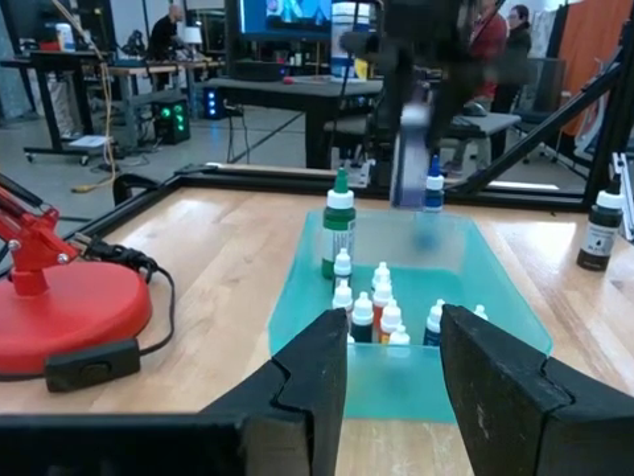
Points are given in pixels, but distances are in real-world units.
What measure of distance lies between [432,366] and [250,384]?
0.23 metres

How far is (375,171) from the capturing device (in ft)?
2.45

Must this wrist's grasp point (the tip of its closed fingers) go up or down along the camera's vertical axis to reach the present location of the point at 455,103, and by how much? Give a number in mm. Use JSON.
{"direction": "up", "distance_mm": 143}

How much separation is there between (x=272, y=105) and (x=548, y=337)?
1044 millimetres

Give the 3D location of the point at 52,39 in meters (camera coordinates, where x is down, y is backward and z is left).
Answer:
(-1.665, -3.753, 2.209)

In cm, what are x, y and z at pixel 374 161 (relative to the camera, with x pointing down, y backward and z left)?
(-13.3, -74.5, -10.2)

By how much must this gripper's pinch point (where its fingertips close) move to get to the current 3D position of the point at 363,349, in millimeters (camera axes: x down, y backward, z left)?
(51, -163, -11)

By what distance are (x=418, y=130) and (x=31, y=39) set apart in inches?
173.86

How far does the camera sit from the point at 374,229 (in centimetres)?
50.1

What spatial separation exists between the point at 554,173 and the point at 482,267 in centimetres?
319.3

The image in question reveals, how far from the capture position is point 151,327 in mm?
398

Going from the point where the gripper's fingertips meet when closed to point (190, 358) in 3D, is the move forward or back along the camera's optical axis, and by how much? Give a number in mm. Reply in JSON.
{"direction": "forward", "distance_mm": 251}

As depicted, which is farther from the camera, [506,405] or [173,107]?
[173,107]

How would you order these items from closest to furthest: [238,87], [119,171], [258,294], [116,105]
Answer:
[258,294]
[238,87]
[119,171]
[116,105]

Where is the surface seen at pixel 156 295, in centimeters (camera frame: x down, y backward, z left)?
(5.9, -44.9, 16.3)

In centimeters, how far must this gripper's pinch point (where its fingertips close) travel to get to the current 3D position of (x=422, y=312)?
33.2

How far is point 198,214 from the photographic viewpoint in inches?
26.14

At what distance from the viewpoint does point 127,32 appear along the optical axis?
4218 millimetres

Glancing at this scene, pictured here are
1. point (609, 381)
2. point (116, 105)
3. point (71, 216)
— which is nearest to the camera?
point (609, 381)

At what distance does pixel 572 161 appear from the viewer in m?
3.26

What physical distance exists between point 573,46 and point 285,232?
14.180 ft

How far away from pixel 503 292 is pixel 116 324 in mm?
325

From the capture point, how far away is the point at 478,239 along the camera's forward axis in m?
0.43

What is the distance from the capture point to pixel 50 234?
378 mm

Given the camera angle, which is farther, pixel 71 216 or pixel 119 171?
pixel 119 171

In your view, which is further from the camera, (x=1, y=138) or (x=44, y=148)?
(x=1, y=138)

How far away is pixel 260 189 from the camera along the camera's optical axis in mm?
779
